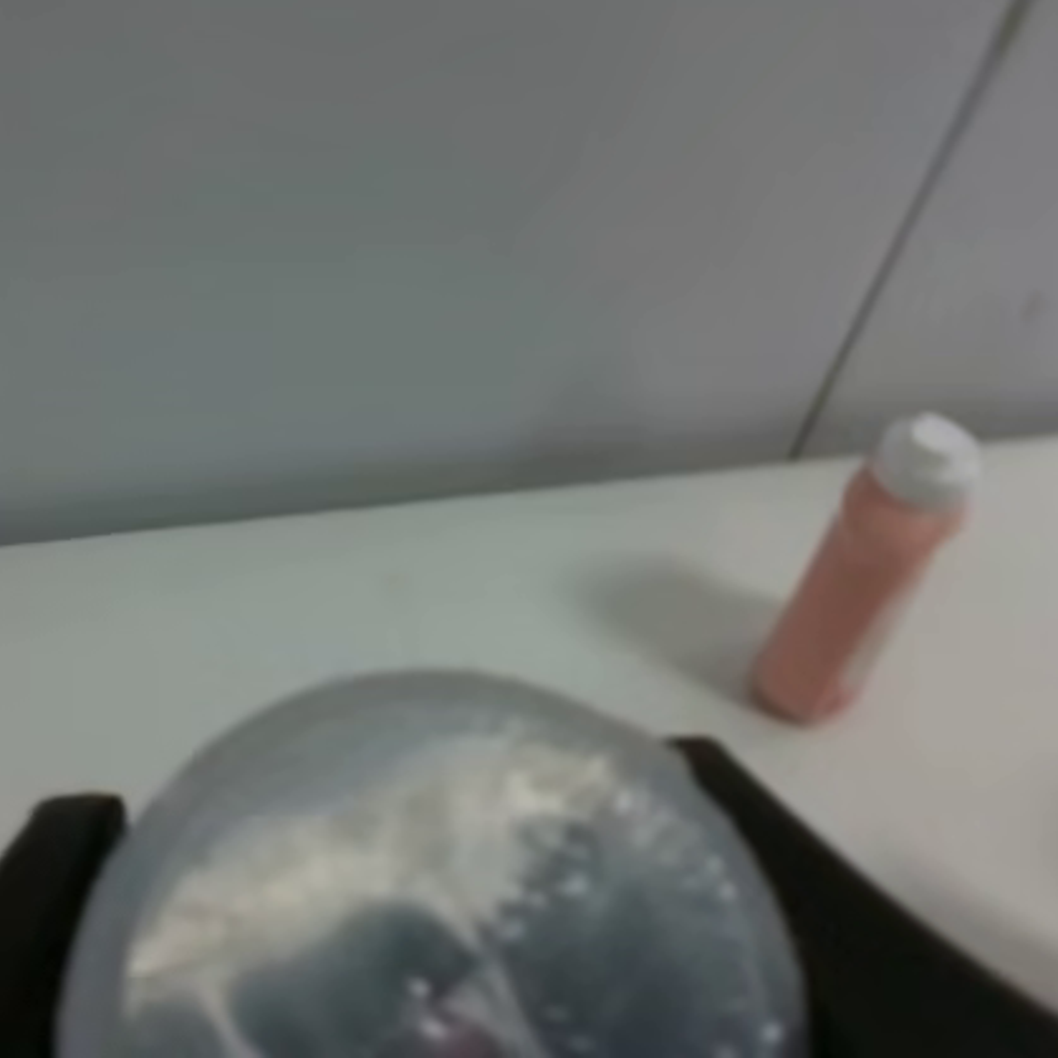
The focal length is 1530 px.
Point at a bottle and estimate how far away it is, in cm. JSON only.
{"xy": [905, 501], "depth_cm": 49.5}
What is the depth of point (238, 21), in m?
0.44
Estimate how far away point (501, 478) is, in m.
0.63
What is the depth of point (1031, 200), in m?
0.64
